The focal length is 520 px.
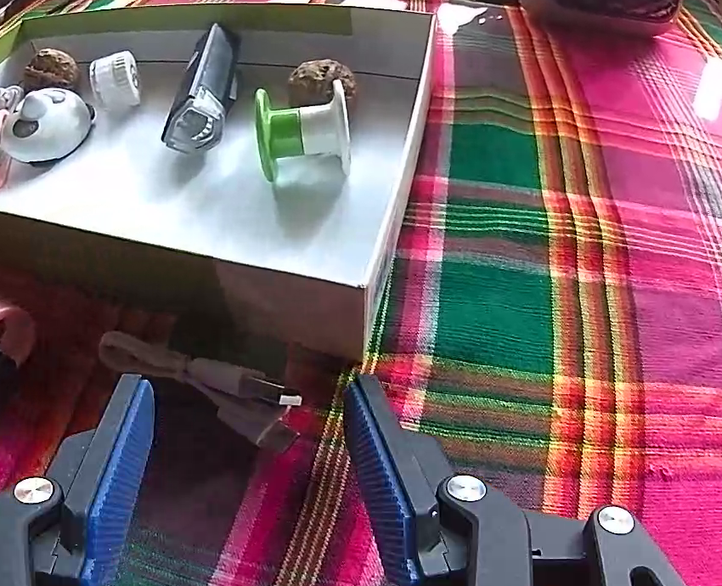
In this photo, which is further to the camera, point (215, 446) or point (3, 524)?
point (215, 446)

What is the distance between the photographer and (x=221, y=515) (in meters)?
0.120

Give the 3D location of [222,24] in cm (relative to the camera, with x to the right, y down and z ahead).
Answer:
(-6.2, -12.9, 22.0)

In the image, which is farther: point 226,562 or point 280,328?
point 280,328

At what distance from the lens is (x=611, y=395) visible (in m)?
0.139

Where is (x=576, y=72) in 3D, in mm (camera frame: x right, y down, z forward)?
(118, -109, 240)

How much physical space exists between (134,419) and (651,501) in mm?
133

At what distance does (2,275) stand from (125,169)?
2.64 inches

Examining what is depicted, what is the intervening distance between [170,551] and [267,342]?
0.212 feet

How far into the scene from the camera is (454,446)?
0.132m

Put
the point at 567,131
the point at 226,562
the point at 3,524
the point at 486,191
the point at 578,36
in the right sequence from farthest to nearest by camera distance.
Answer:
the point at 578,36, the point at 567,131, the point at 486,191, the point at 226,562, the point at 3,524

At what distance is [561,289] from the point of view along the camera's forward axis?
0.161m

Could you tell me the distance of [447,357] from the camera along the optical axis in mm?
146

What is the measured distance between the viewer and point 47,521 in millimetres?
65

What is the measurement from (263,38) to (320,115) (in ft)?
0.292

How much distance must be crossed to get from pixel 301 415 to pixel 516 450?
2.31 inches

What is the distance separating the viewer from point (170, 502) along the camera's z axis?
0.121 m

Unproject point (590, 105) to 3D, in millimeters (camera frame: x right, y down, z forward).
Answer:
(114, -85, 222)

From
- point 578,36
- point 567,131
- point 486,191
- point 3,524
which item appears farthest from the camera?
point 578,36

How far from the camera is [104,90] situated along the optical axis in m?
0.202

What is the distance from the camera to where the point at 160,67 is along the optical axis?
0.241m

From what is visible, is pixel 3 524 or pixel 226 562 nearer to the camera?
pixel 3 524

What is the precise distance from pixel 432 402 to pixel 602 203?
4.15 inches
